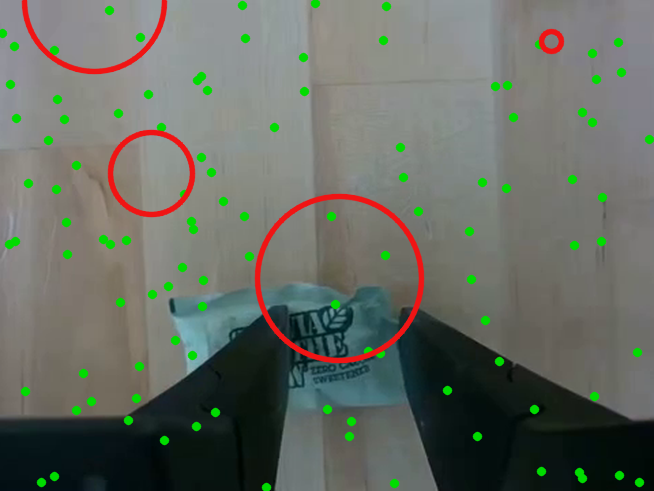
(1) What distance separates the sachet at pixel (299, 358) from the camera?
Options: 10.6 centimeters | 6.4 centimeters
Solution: 10.6 centimeters
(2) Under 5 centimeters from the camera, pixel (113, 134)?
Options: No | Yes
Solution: No
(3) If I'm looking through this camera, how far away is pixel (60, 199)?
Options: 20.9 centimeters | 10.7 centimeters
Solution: 10.7 centimeters
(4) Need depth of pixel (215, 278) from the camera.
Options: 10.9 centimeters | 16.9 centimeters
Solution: 10.9 centimeters
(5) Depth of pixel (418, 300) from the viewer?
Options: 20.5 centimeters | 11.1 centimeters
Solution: 11.1 centimeters
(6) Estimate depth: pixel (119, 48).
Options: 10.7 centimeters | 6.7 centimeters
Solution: 10.7 centimeters
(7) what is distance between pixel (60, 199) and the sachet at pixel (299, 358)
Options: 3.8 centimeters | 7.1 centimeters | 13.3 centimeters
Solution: 7.1 centimeters
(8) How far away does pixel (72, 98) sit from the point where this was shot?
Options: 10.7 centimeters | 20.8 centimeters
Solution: 10.7 centimeters
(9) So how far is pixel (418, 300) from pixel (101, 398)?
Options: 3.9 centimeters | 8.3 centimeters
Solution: 8.3 centimeters
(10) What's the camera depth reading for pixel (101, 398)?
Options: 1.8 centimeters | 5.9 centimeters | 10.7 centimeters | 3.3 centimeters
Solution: 10.7 centimeters
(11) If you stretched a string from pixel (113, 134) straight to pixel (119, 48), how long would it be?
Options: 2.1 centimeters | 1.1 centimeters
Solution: 2.1 centimeters
